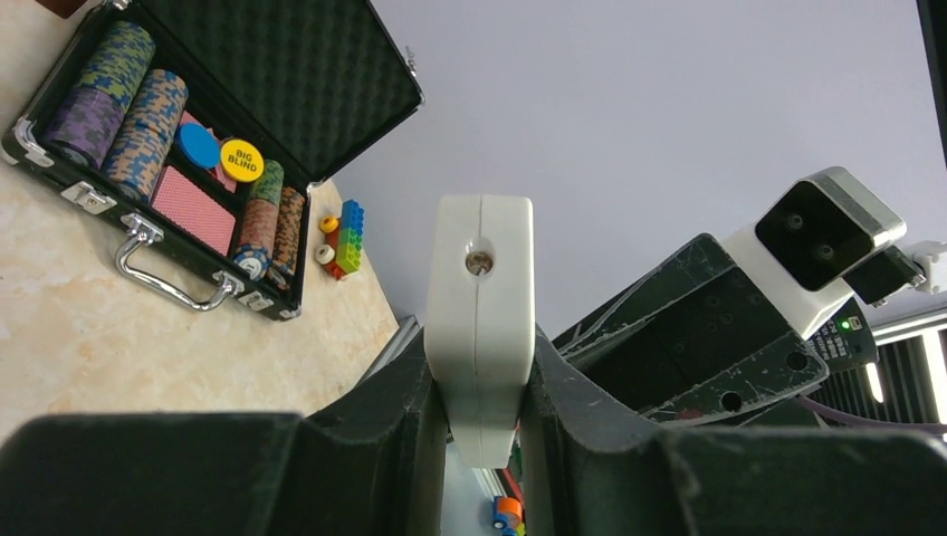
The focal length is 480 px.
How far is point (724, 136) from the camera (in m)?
0.80
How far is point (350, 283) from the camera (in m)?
0.78
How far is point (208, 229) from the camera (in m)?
0.49
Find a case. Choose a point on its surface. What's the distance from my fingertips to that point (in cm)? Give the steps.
Where the fingertips would meet: at (481, 331), depth ~ 14.9 cm
Case: at (290, 66), depth ~ 58.0 cm
Ahead = object depth - fingertip depth = 58.0 - 14.9 = 43.1 cm
Right of the fingertips ~ -23.1 cm
Down from the fingertips ~ -26.4 cm
Distance = sqrt(ahead**2 + right**2 + down**2) = sqrt(43.1**2 + (-23.1)**2 + (-26.4)**2) = 55.6 cm
